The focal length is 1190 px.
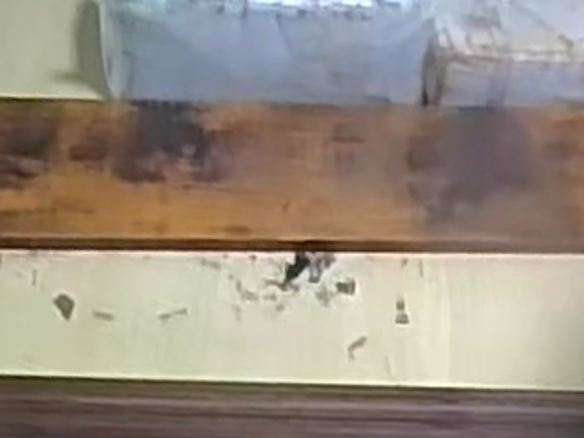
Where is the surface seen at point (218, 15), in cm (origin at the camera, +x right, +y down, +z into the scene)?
(-4.8, -13.2, 78.0)

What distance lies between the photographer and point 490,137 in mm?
826

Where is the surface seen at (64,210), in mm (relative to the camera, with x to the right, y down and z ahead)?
(-140, -5, 742)

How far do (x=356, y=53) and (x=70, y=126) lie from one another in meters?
0.20

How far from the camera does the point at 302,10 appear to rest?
0.79m

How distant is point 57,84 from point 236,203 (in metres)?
0.18

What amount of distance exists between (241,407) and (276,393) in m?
0.02

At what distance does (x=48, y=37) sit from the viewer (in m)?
0.89

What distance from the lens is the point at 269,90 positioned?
2.642ft

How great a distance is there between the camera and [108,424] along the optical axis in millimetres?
578

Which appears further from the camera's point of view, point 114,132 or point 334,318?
point 114,132

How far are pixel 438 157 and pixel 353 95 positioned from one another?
75 millimetres

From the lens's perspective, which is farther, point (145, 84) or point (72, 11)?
point (72, 11)

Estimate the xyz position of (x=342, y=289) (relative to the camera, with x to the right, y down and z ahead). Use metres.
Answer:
(0.031, 0.043, 0.726)

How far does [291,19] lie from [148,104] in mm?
115

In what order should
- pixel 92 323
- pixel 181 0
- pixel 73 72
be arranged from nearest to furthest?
1. pixel 92 323
2. pixel 181 0
3. pixel 73 72

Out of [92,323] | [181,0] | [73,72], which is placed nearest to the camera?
[92,323]

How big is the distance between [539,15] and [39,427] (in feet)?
1.57

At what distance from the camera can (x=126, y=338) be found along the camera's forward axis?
26.81 inches

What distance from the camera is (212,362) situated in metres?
0.67

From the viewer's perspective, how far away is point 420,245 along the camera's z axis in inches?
29.71

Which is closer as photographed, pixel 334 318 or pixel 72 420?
pixel 72 420

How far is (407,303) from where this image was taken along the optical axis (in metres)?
0.72
